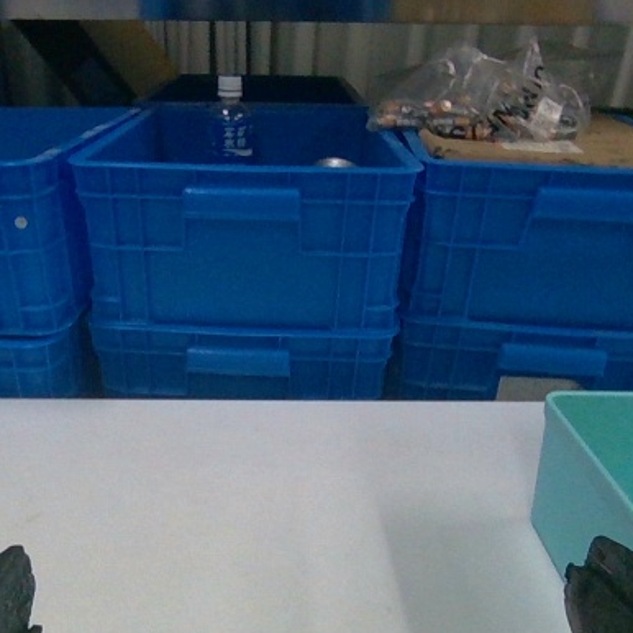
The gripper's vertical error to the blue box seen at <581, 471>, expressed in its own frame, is 6 in down.
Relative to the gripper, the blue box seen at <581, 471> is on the right.
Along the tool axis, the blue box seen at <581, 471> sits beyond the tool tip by 10 in.
